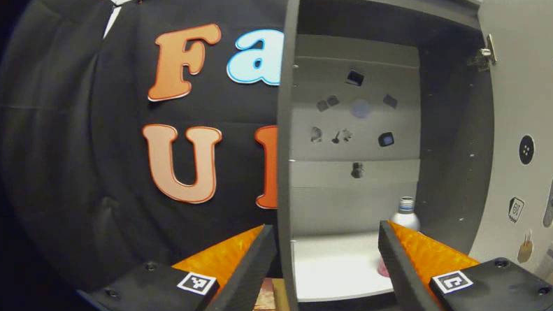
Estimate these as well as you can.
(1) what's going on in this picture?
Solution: a gripper with orange and black fingers is reaching toward an open grey cabinet with a bottle in it, next to colorful letters on a black cloth.
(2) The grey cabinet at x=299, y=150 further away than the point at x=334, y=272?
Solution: Yes
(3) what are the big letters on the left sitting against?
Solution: they're on a dark black cloth-like surface.
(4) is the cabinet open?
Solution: yes, it's open
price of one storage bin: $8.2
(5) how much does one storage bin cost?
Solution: $8.2
